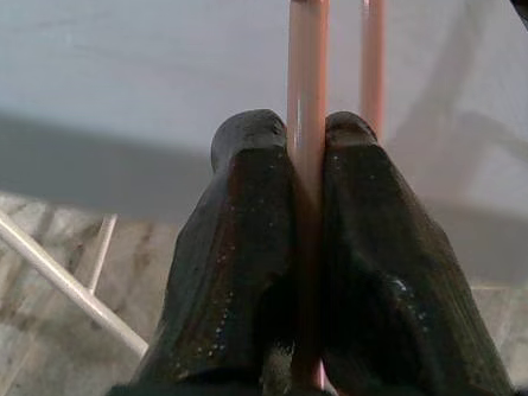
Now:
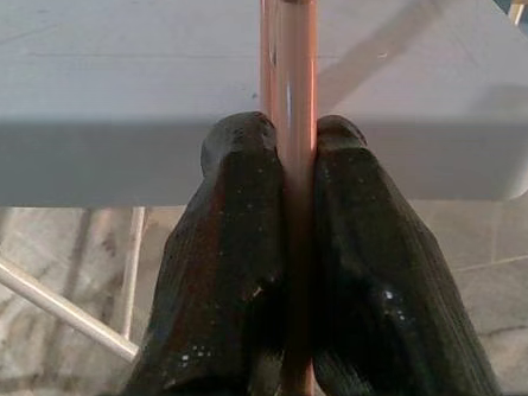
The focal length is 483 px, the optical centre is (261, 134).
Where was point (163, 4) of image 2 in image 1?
[222, 15]
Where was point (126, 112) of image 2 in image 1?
[173, 142]
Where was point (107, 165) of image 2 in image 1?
[139, 188]
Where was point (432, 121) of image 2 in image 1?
[481, 211]
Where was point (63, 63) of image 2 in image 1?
[112, 69]
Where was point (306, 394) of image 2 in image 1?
on the gripper
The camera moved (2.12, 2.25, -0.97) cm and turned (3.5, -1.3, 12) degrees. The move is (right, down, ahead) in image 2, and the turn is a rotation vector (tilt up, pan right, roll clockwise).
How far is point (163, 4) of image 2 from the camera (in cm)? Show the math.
Match in image 1: (222, 15)
Lens distortion: small
Without the rotation = (222, 15) rotated by (-3.5, 1.3, -12) degrees = (213, 55)
Disparity in y = 55 - 4 = 51 px
Pixels from centre = 55 - 134 = -79 px
Depth = (focal length · move down - pixels from centre · move ahead) / disparity = (483 · 2.25 - (-79) · (-0.97)) / 51 = (1086.75 - 76.63) / 51 = 1010.12 / 51 = 19.8 cm
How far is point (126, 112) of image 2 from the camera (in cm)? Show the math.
Match in image 1: (173, 142)
Lens distortion: small
Without the rotation = (173, 142) rotated by (-3.5, 1.3, -12) degrees = (191, 188)
Disparity in y = 188 - 112 = 76 px
Pixels from centre = 188 - 134 = 54 px
Depth = (focal length · move down - pixels from centre · move ahead) / disparity = (483 · 2.25 - 54 · (-0.97)) / 76 = (1086.75 - (-52.38)) / 76 = 1139.13 / 76 = 15.0 cm
